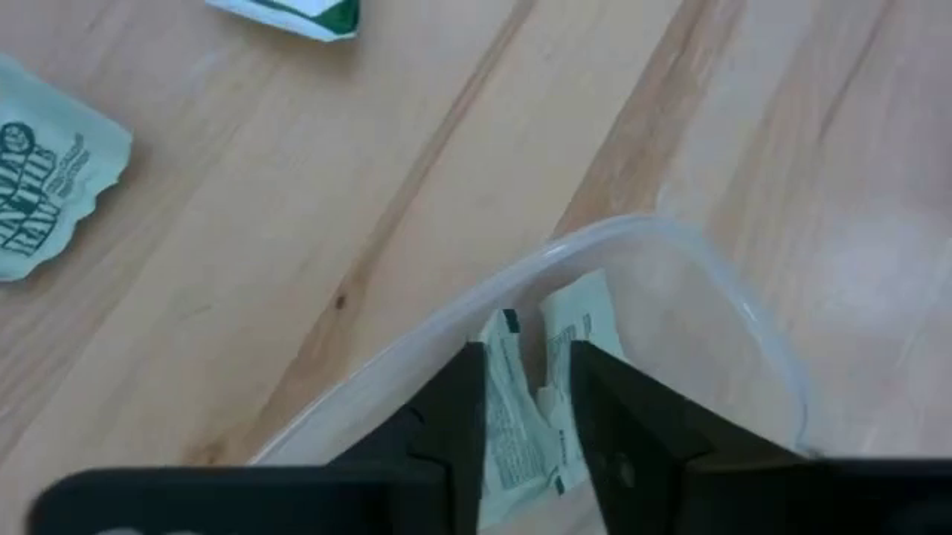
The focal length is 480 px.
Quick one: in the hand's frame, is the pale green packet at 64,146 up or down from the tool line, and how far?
Up 4.4 cm.
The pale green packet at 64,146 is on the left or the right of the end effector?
Left.
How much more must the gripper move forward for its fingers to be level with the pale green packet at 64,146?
2.9 cm.
